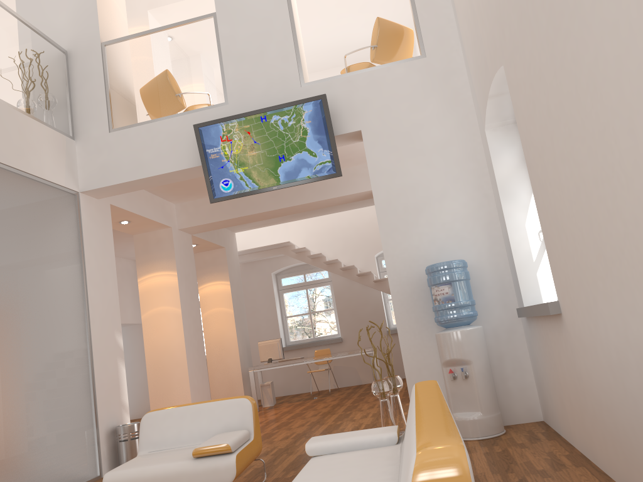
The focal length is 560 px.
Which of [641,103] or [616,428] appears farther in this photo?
[616,428]

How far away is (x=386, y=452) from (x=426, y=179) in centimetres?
310

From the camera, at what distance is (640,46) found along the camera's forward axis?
1.77m

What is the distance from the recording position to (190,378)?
7.96m

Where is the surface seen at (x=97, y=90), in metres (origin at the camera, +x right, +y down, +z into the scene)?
(-2.52, -1.70, 6.26)

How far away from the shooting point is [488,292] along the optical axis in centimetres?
514

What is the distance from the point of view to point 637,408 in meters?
2.44

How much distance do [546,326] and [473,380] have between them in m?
0.90

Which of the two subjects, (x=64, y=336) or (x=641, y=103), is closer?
(x=641, y=103)

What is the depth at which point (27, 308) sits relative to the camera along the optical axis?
16.4ft

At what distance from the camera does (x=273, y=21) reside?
5.97 m

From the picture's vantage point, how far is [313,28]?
5.89 m

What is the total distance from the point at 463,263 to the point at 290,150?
202 centimetres

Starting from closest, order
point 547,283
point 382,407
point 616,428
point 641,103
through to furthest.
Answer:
point 641,103 < point 616,428 < point 547,283 < point 382,407

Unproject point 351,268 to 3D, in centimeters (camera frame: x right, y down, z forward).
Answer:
(59, 54, 1103)

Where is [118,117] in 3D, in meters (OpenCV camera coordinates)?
(-2.25, -1.38, 6.18)

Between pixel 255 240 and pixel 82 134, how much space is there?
641 centimetres

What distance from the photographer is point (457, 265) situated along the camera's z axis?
190 inches

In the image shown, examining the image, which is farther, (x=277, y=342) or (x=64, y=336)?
(x=277, y=342)

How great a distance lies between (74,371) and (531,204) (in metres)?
4.61

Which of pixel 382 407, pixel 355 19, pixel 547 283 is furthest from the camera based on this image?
pixel 355 19

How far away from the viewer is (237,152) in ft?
18.5

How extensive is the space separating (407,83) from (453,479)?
473 cm
